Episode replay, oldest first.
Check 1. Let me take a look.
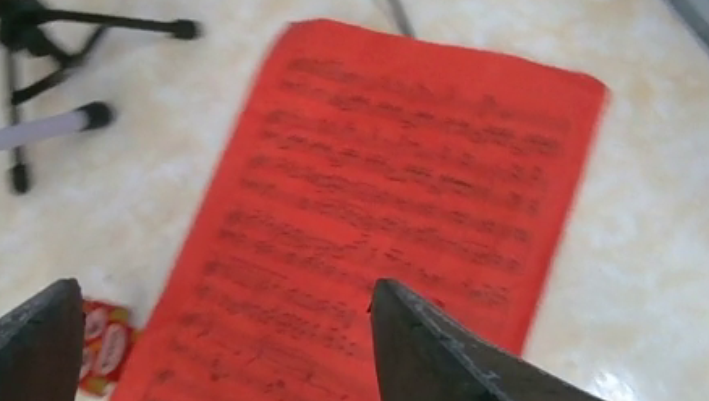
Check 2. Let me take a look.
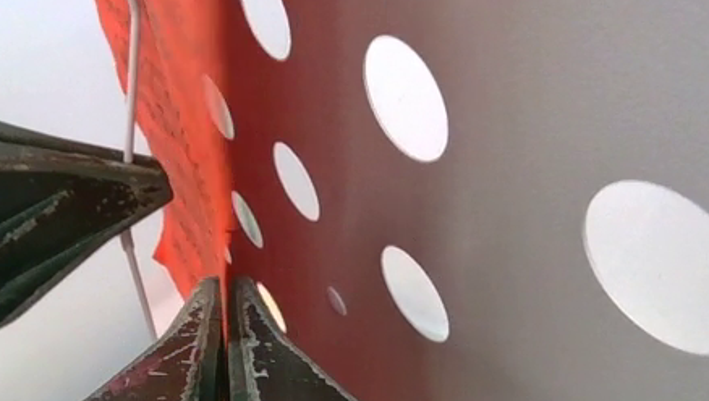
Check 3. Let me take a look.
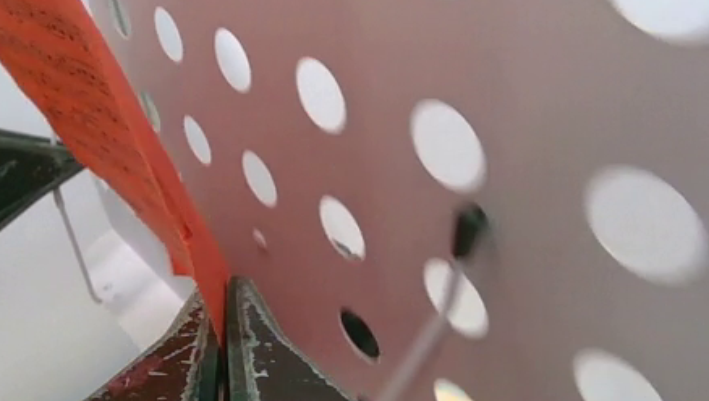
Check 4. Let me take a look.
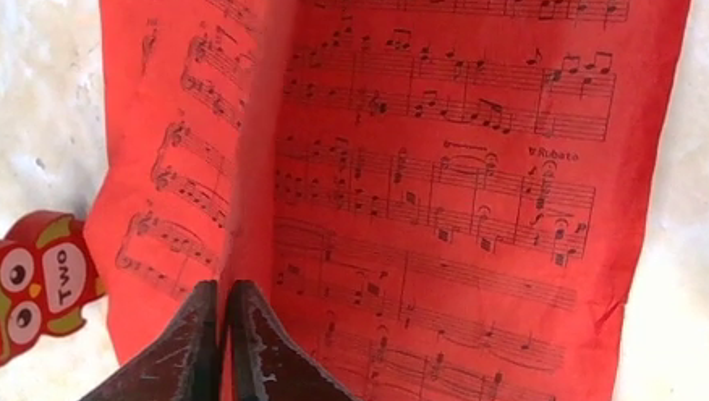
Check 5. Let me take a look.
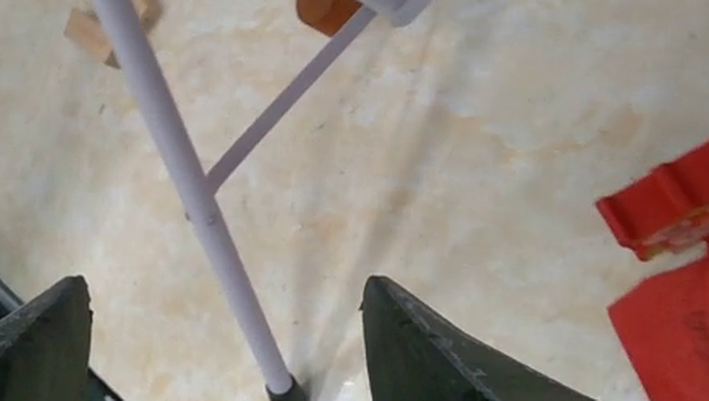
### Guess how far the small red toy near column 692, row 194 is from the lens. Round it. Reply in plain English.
The distance from the camera to the small red toy near column 692, row 194 comes out to 0.25 meters.

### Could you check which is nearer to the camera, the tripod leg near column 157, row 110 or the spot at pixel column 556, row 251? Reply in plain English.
Comparing the tripod leg near column 157, row 110 and the spot at pixel column 556, row 251, the smaller distance from the camera belongs to the tripod leg near column 157, row 110.

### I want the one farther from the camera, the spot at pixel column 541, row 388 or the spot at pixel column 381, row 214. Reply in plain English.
Between the spot at pixel column 541, row 388 and the spot at pixel column 381, row 214, the one lying at greater depth is the spot at pixel column 381, row 214.

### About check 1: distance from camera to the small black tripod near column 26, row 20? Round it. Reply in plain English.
From the look of it, the small black tripod near column 26, row 20 is 0.41 meters from the camera.

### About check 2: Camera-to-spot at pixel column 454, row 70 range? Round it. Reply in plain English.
The spot at pixel column 454, row 70 sits 0.09 meters from the camera.

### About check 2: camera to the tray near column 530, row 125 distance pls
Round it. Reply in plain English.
In camera coordinates, the tray near column 530, row 125 has a depth of 0.09 meters.

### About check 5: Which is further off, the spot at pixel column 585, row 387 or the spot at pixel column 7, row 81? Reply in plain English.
Comparing the spot at pixel column 7, row 81 and the spot at pixel column 585, row 387, the more distant object is the spot at pixel column 7, row 81.

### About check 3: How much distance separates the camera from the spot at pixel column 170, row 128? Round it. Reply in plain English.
The distance between the lens and the spot at pixel column 170, row 128 is 0.27 meters.

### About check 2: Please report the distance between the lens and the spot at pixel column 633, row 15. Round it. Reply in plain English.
Looking through the camera, the spot at pixel column 633, row 15 is about 0.07 meters away.

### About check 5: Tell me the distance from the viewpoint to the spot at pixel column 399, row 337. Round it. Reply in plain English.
The camera sees the spot at pixel column 399, row 337 at a depth of 0.12 meters.

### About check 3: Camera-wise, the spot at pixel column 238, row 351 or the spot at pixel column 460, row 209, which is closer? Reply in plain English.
Looking at the spot at pixel column 238, row 351 and the spot at pixel column 460, row 209, what sits nearer the lens is the spot at pixel column 238, row 351.

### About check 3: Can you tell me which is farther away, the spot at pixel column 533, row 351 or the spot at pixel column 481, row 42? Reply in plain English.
For the spot at pixel column 533, row 351 versus the spot at pixel column 481, row 42, the deeper object is the spot at pixel column 533, row 351.

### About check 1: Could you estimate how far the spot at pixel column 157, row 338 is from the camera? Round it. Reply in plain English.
The camera depth at the spot at pixel column 157, row 338 is 0.42 meters.

